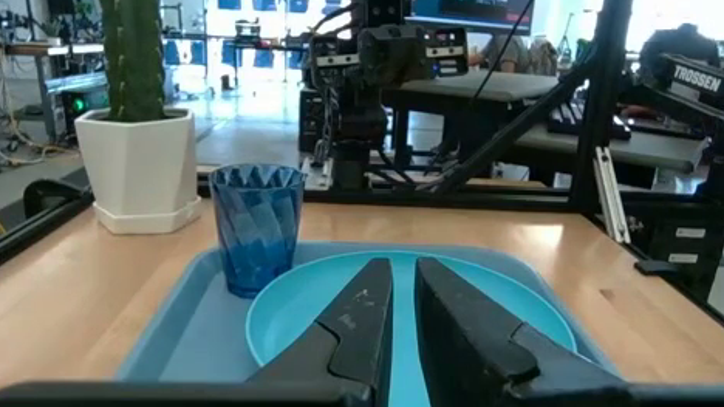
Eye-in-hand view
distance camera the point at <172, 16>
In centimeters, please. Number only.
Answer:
513.1
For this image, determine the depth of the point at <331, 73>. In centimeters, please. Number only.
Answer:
57.5
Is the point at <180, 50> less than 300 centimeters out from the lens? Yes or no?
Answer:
no
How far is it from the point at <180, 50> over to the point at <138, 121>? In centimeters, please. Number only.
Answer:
503.3
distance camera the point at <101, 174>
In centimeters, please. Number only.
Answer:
58.2
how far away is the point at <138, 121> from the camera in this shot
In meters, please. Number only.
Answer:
0.598
